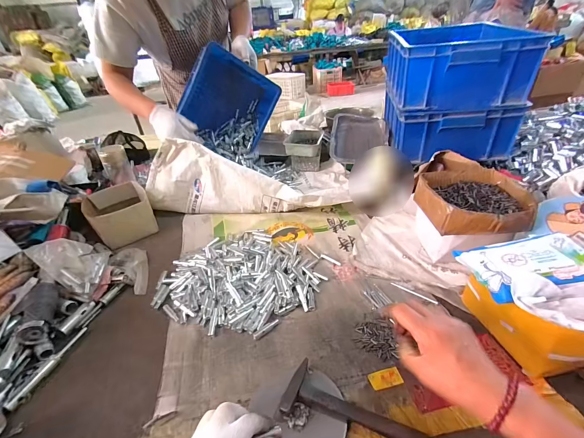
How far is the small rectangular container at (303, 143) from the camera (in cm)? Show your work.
Endpoints: (283, 143), (321, 143)
True size: about 14.1 cm
Size in pixels = 321 - 283 = 38 px
Focal length: about 290 px
Depth = focal length * true size / size in pixels = 290 * 14.1 / 38 = 107.6 cm
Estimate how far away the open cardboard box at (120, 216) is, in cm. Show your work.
Endpoints: (89, 225), (149, 202)
True size: about 17.3 cm
Size in pixels = sqrt((149 - 89)^2 + (225 - 202)^2) = 64 px
Depth = focal length * true size / size in pixels = 290 * 17.3 / 64 = 78.4 cm
